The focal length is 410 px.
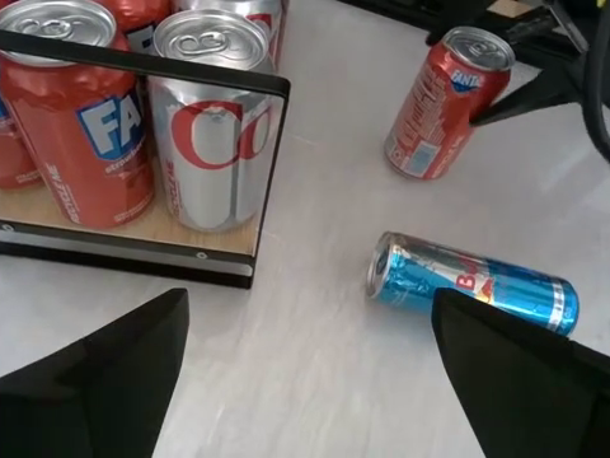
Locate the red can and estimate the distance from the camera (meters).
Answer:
(446,87), 0.314 meters

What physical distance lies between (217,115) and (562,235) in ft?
1.16

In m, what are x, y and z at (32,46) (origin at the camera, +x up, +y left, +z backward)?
(0.070, 0.104, -0.148)

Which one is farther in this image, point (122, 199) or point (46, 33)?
point (122, 199)

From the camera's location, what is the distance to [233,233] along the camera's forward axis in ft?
0.90

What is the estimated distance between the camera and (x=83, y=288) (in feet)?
0.92

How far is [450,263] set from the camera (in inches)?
11.41

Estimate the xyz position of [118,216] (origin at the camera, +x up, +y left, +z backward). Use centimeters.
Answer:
(0.8, 11.6, -24.8)

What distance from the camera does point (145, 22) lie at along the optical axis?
0.22 metres

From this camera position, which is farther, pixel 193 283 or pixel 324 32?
pixel 324 32

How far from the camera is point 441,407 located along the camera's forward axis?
286 mm

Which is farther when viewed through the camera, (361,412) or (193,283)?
(193,283)

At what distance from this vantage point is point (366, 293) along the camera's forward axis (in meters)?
0.32

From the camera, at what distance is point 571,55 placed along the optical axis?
0.57m

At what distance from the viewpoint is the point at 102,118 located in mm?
185

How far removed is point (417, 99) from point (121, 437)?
33.1 centimetres

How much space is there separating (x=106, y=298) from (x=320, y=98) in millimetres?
296

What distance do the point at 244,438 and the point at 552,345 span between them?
219 mm
